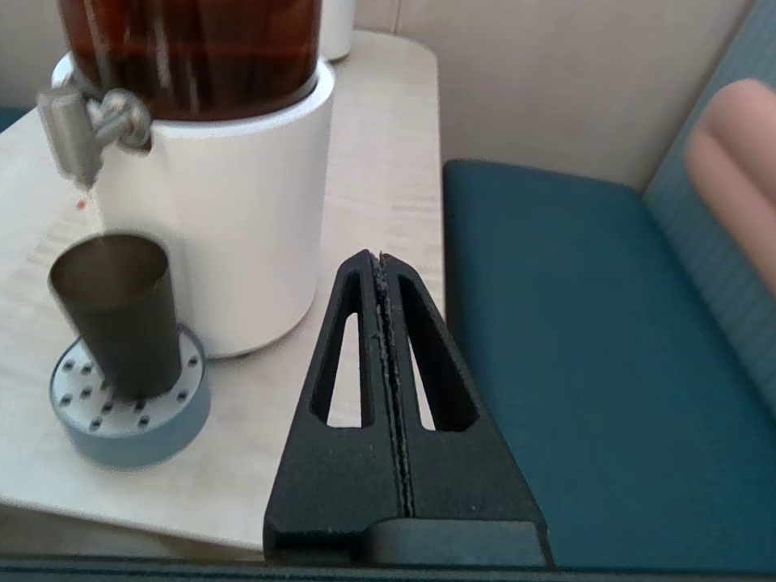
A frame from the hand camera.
Q: Hooking the round perforated steel drip tray at (125, 433) and towing it leftward across the picture would take it which way, toward the centre or away from the centre?
A: Away from the centre.
Q: If the robot turned its wrist camera as little as possible so that the round perforated steel drip tray at (125, 433) just slipped out of view, would it turn left or right?
A: Right.
